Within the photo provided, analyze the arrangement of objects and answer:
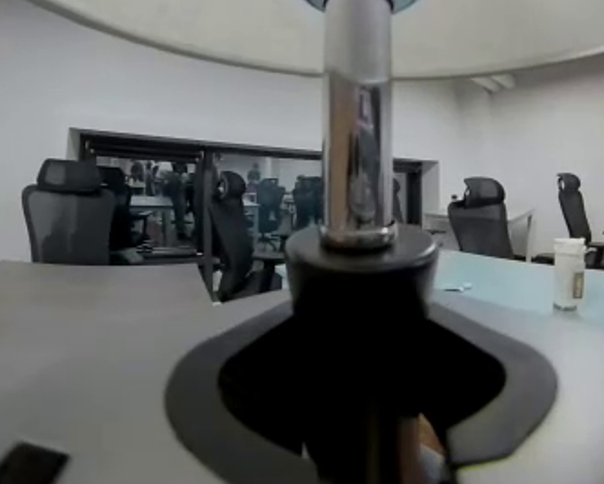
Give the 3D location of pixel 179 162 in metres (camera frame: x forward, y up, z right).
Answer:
(2.034, 0.564, -0.972)

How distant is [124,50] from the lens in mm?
1394

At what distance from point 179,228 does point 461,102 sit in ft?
12.479

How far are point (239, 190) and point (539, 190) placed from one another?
3225mm

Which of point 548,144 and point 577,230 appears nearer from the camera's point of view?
point 577,230

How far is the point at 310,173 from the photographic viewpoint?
8.510ft

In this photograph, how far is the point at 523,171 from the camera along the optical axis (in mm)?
2599

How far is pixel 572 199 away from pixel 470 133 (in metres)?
1.967

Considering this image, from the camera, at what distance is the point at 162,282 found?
3.126 feet

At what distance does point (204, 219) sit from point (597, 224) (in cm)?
384.7

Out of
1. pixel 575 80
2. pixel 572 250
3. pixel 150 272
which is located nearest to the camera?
pixel 572 250

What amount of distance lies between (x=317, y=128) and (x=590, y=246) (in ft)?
7.889

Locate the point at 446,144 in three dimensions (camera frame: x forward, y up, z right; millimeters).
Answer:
(3038, 1170, 1851)

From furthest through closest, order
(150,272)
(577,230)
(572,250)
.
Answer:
(577,230) → (150,272) → (572,250)

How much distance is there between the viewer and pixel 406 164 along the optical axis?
3.116 m

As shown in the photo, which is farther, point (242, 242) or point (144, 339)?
point (242, 242)

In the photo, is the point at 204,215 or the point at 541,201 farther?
the point at 541,201

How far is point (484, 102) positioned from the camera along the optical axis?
2.789 metres

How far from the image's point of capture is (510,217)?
7.416 ft

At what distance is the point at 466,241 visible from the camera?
130.5 cm

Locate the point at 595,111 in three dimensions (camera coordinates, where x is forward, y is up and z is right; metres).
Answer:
(1.683, 1.118, 3.112)

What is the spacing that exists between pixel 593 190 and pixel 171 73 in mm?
4096

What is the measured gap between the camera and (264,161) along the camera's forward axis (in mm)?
2332
